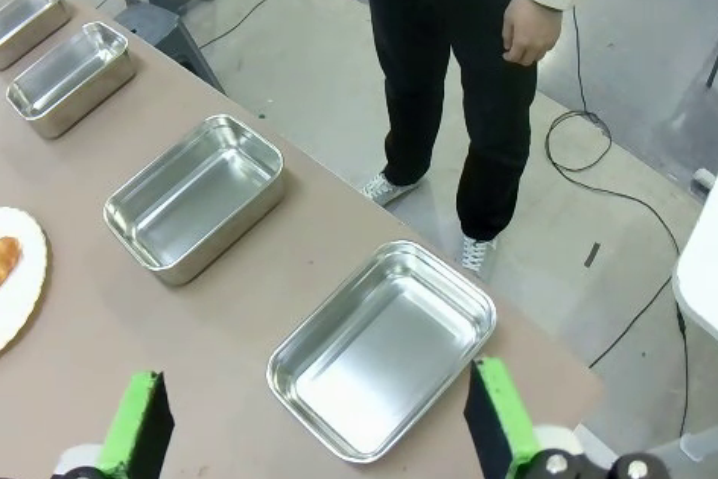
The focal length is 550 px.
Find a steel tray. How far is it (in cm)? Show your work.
Position in the image: (388, 342)
Endpoints: (306, 426), (457, 274)
Size in the image = √((457 - 306)² + (426 - 274)²) = 214 px
Real size ≈ 18.8 cm
Distance from the camera = focal length · real size / size in the image = 550 · 18.8 / 214 = 48.3 cm
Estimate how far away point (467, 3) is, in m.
0.81
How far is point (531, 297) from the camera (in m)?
1.39
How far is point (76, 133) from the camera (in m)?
0.73
